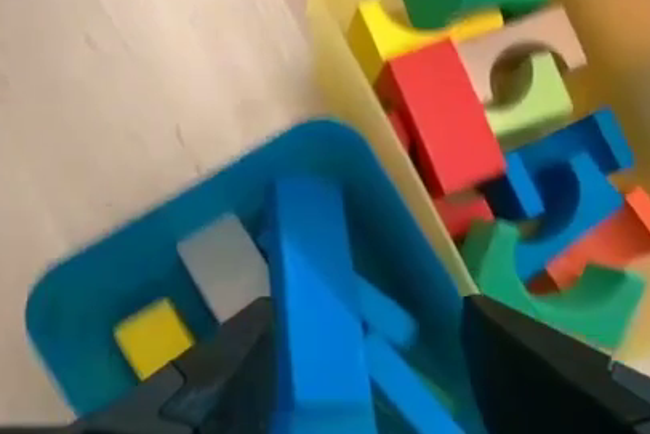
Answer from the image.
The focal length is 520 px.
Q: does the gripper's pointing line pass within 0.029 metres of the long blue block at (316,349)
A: No
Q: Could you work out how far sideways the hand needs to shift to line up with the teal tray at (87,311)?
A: Left 0.096 metres
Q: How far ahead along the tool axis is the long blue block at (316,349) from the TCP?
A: About 0.061 metres
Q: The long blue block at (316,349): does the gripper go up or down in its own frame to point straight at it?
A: Down
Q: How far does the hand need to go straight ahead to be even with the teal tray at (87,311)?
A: About 0.077 metres
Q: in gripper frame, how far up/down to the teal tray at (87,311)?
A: Down 0.038 metres
